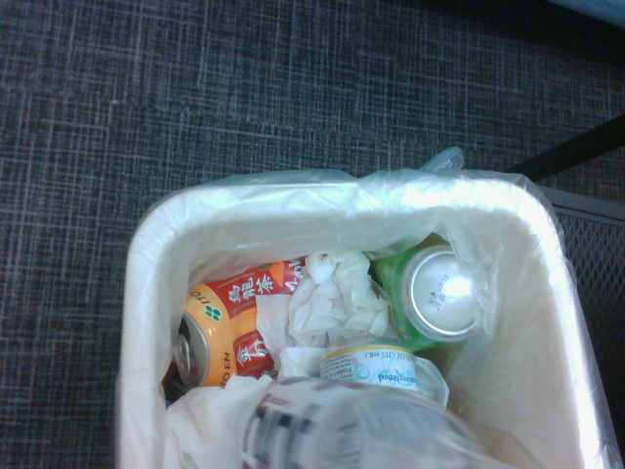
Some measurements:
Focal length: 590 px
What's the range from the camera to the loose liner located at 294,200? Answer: 306 mm
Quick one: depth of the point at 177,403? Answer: 352 mm
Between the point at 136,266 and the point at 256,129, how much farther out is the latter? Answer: 434 mm
